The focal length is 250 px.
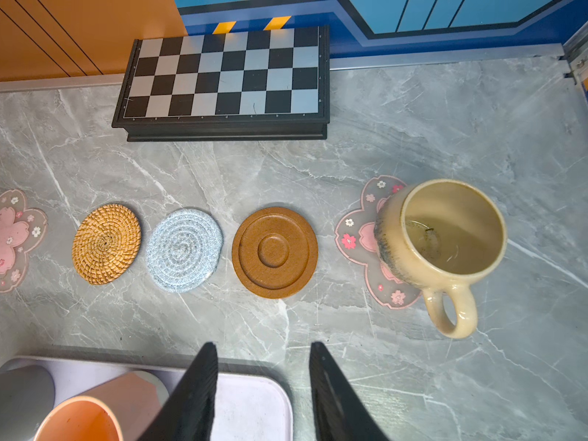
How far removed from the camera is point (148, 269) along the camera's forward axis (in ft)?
1.024

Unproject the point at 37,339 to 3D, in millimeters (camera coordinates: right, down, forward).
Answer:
(-346, 151, 295)

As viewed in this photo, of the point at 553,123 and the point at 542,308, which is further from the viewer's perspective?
the point at 553,123

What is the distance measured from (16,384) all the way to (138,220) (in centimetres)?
21.3

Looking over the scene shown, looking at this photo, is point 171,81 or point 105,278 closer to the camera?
point 105,278

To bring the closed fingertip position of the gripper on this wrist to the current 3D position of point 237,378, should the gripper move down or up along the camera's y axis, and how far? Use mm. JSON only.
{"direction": "down", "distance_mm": 120}

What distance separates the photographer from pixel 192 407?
63 mm

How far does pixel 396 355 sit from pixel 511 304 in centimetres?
13.7

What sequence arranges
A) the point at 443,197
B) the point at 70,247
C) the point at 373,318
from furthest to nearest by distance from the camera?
the point at 70,247, the point at 373,318, the point at 443,197

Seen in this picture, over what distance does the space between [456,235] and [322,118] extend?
0.200 m

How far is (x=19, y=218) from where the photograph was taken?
335 millimetres

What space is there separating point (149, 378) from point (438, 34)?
1.918 ft

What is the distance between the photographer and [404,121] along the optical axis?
14.52 inches

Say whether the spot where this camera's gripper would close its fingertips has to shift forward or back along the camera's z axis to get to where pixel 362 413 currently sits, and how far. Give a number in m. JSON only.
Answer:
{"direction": "back", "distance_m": 0.029}

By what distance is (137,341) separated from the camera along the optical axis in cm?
29.5

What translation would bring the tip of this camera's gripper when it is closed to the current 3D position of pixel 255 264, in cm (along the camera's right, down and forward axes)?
(-3.7, 0.4, 21.6)

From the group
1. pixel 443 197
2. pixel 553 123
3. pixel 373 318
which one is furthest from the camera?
pixel 553 123

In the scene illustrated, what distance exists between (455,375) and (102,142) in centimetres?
56.3

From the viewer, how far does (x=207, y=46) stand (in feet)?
1.201

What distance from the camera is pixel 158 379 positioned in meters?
0.271

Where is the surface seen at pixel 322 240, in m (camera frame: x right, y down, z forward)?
(0.034, 0.024, 0.327)

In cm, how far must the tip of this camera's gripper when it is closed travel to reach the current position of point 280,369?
22.5

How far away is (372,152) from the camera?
0.357 meters

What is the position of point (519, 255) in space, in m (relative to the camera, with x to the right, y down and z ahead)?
(0.255, 0.037, 0.322)

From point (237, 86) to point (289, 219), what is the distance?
0.643 ft

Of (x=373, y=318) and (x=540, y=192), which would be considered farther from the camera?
(x=540, y=192)

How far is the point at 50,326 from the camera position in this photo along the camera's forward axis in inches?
11.79
